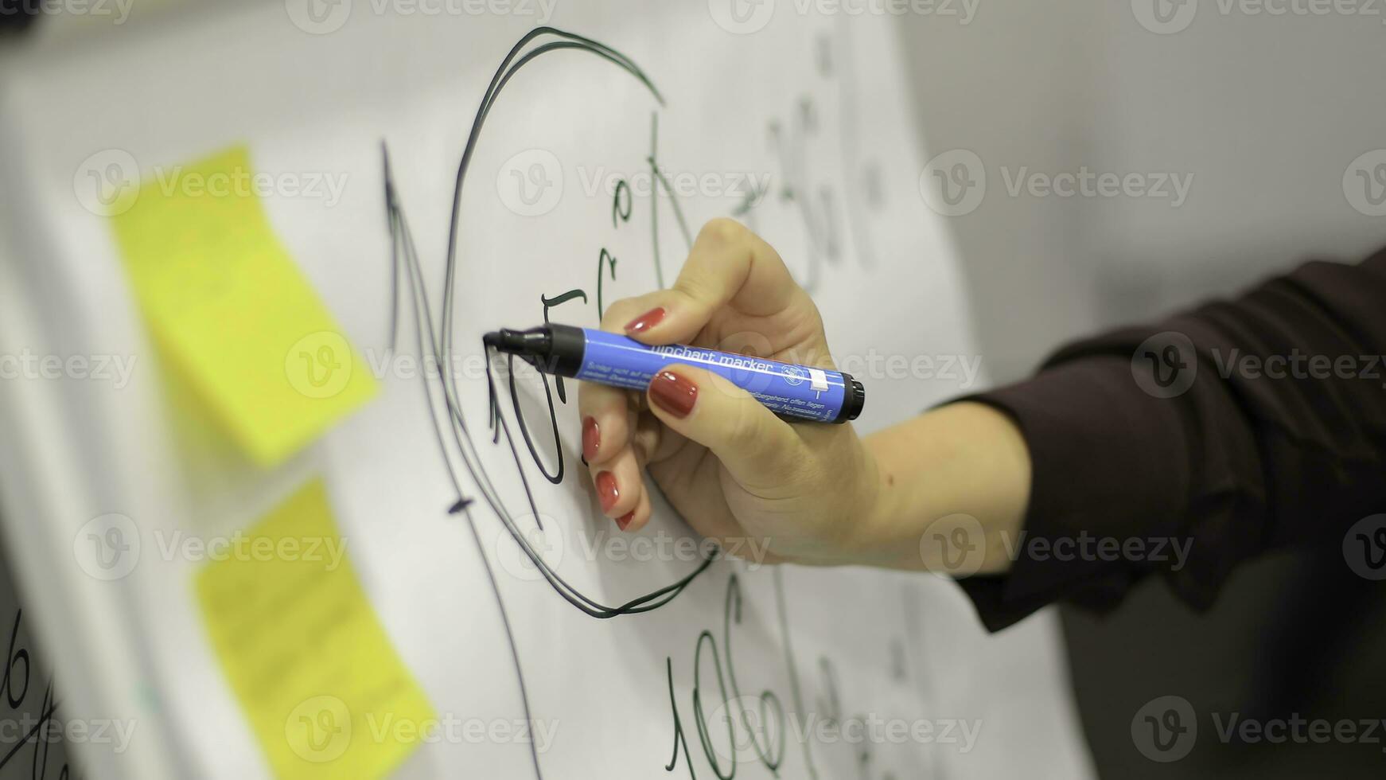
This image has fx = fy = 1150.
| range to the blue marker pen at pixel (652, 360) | 42.1 cm |
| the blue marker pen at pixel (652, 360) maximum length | 14.3 cm |
